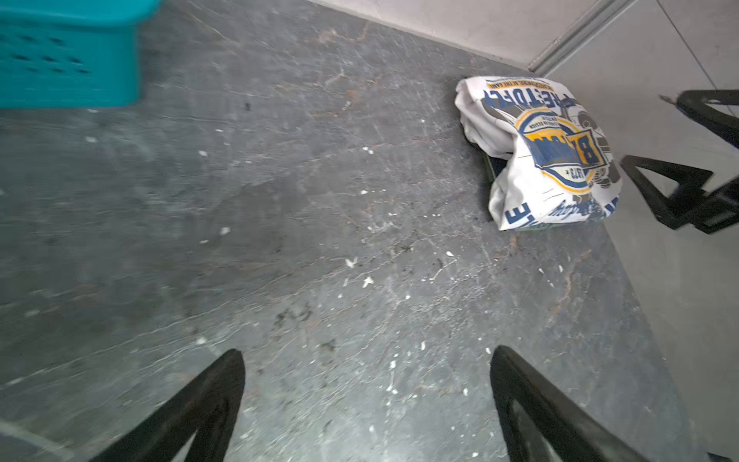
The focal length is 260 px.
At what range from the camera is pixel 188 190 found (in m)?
0.22

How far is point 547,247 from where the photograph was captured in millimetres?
392

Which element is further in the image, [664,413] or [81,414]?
[664,413]

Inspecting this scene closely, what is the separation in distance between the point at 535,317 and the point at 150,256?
0.41 metres

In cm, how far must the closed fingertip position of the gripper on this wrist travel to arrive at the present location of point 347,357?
14.0

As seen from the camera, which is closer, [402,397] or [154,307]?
[154,307]

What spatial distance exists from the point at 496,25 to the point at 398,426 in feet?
1.96

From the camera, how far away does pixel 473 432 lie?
0.24 metres

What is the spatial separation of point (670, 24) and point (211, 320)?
74.5 centimetres

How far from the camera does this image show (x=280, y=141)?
26.6cm

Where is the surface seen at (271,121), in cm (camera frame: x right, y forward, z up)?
(-10.2, 27.0, 9.9)

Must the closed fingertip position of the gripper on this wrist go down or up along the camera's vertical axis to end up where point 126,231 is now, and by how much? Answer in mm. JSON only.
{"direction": "up", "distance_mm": 45}

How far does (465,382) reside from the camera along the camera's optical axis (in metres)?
0.26

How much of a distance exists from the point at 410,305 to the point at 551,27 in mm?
592

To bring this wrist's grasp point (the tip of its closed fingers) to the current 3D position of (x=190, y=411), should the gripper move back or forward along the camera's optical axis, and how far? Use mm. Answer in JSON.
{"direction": "back", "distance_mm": 25}

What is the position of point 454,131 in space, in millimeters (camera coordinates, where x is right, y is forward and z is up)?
(130, 393, 131)

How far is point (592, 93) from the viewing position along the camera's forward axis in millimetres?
513

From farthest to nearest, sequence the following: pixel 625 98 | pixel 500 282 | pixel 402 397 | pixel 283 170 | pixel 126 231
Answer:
pixel 625 98 → pixel 500 282 → pixel 283 170 → pixel 402 397 → pixel 126 231

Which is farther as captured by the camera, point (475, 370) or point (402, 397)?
point (475, 370)

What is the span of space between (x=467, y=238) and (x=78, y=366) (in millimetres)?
355

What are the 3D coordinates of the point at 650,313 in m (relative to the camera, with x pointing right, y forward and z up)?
(0.484, 0.443, -0.147)

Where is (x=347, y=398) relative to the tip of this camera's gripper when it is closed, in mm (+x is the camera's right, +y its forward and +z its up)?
(-17, 116, -83)

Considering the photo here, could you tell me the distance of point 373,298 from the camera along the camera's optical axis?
249 mm

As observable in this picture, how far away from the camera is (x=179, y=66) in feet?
0.82

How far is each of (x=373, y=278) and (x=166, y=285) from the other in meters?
0.17

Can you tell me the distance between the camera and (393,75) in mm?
379

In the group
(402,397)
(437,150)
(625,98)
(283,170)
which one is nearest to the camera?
(402,397)
